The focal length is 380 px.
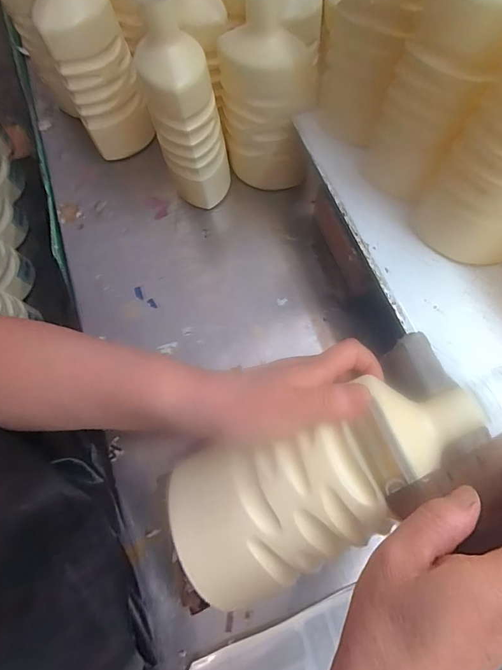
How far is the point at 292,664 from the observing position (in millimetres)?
334

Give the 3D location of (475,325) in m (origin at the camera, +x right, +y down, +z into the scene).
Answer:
(0.194, -0.009, 0.297)

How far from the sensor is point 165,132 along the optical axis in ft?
1.309

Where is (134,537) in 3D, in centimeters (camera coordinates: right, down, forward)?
(-10.3, 18.5, 38.8)

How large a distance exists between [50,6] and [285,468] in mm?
466

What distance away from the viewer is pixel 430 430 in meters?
0.240

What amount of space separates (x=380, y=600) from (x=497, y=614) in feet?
0.170

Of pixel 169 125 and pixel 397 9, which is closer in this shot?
pixel 397 9

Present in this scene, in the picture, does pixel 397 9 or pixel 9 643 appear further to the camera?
pixel 397 9

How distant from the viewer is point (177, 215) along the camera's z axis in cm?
50.0

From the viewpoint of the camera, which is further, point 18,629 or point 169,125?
point 169,125

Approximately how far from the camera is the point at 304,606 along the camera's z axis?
346mm

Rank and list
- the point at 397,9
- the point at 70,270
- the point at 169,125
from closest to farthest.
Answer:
the point at 397,9 → the point at 169,125 → the point at 70,270

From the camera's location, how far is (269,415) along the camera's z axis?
24.9 cm

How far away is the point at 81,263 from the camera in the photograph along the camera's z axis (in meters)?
0.478

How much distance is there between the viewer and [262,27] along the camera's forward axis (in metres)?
0.328

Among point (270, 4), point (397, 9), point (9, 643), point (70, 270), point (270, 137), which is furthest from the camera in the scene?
point (70, 270)

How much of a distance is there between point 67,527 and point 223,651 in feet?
0.592

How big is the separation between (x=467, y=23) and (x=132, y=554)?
487 millimetres

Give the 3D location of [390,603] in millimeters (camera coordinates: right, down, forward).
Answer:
(69, 127, 184)

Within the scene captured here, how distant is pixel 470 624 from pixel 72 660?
20.9cm

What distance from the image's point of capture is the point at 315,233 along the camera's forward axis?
47.1 centimetres

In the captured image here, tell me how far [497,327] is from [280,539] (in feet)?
0.783
